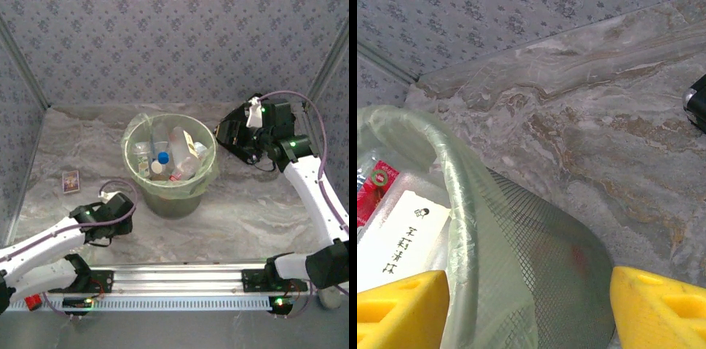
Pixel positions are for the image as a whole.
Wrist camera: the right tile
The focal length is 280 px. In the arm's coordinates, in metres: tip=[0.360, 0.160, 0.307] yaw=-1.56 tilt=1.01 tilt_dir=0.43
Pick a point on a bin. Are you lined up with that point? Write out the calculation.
Bin: pixel (449, 171)
Where the gripper would land if it went straight down: (675, 297)
Offset right in the image ~ -0.050 m
Offset up in the image ~ 0.057 m
Image right, in the arm's axes = (cos(yaw), sin(yaw)) = (cos(-1.56), sin(-1.56)) = (0.011, -1.000)
Image up, in the arm's axes = (-sin(yaw), cos(yaw)) = (1.000, 0.011)
Move = offset right * image right + offset up * image up = -0.050 * (0.011, -1.000) + 0.057 * (1.000, 0.011) = (0.056, 0.051) m
Target = tip + move = (0.360, 0.160) + (0.056, 0.051) = (0.416, 0.211) m
Distance to move = sqrt(0.056**2 + 0.051**2) = 0.076 m
Lined up (within 0.02 m)? 0.076 >= 0.02, so no
